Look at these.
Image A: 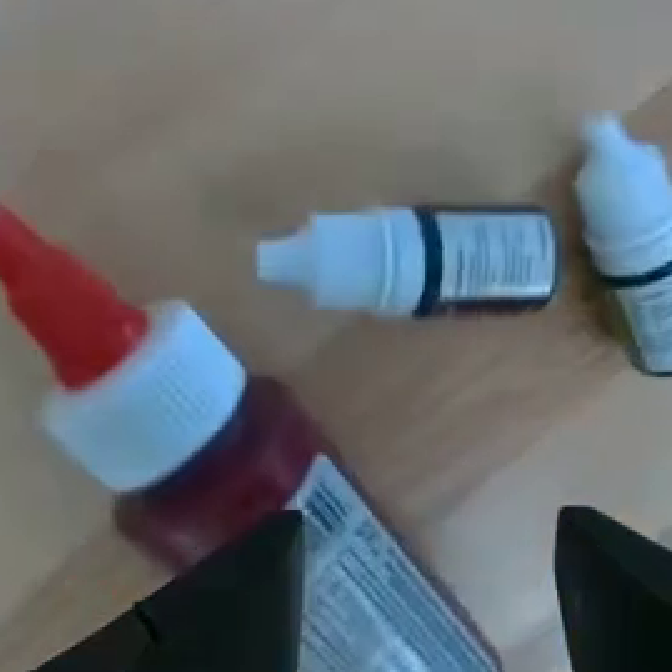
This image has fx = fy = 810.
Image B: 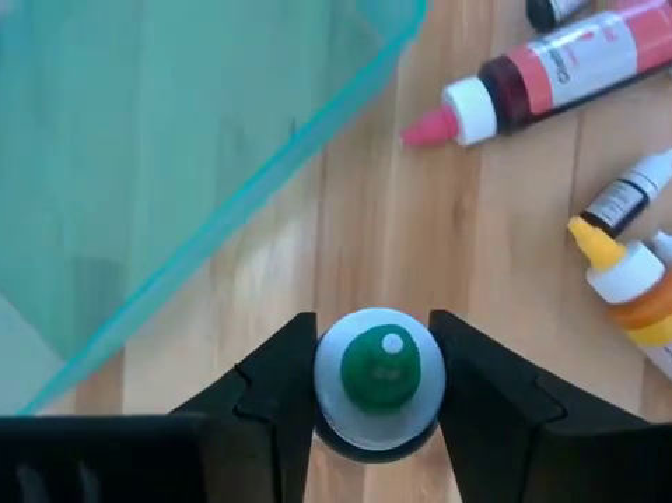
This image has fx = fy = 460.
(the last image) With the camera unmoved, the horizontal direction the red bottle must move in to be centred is left.
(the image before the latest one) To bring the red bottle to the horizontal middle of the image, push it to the right.
